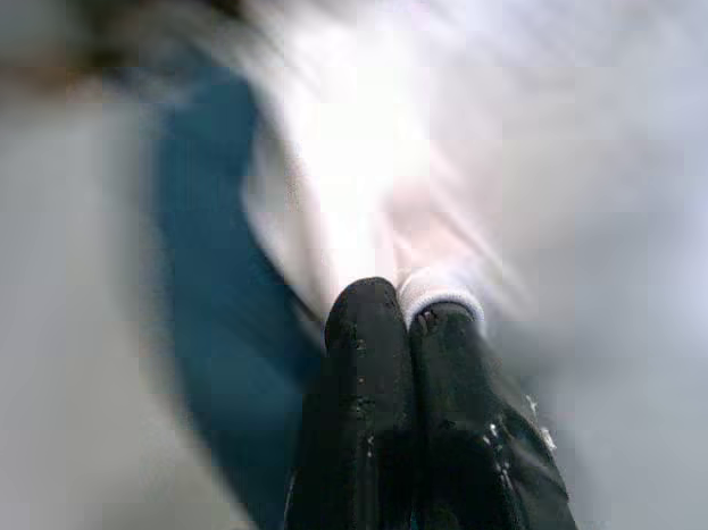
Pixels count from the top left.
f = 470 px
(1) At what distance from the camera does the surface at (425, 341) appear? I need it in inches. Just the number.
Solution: 2.9
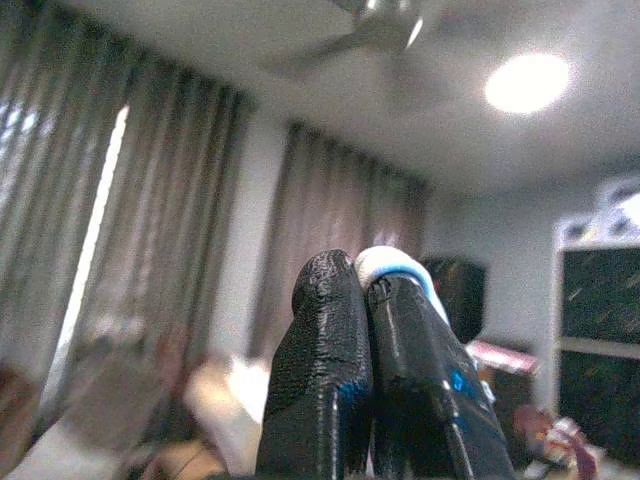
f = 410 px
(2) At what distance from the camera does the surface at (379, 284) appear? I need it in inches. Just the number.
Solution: 3.2
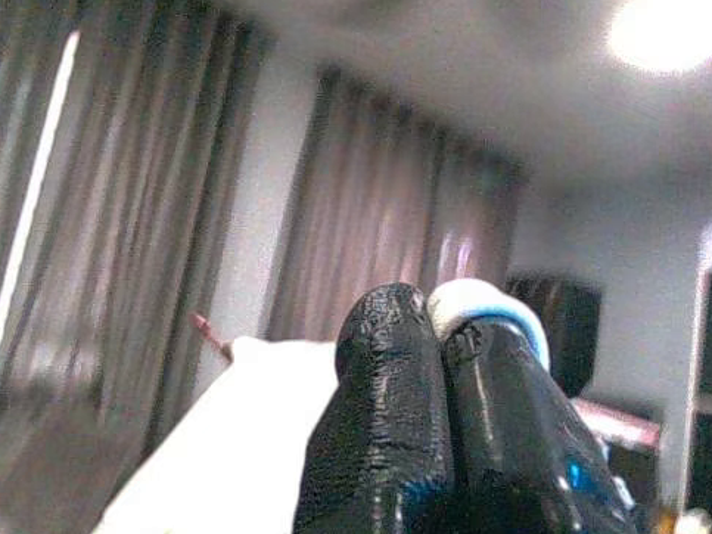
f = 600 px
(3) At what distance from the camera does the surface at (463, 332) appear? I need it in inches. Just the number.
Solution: 3.3
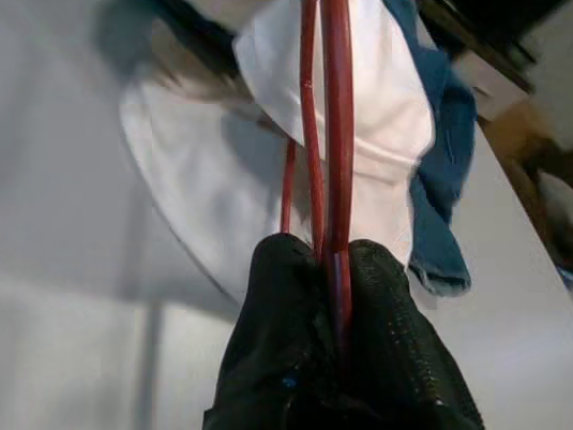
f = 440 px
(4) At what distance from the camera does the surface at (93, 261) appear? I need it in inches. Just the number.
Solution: 7.4
